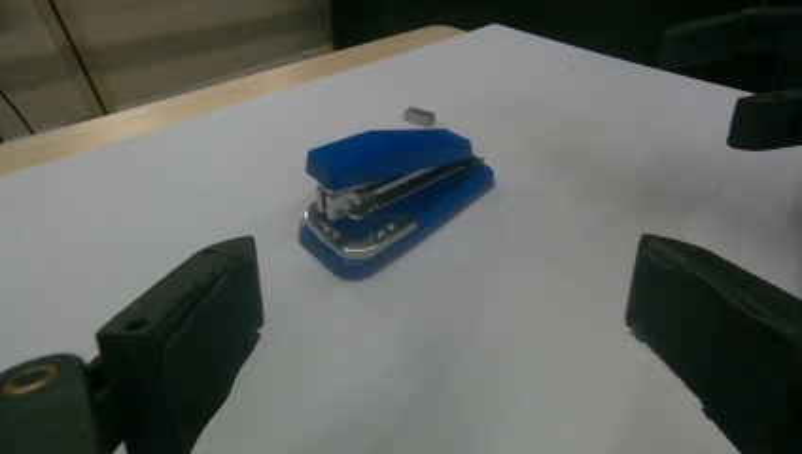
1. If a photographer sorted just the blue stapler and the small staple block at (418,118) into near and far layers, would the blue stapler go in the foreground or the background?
the foreground
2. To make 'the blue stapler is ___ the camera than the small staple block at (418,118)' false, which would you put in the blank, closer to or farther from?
farther from
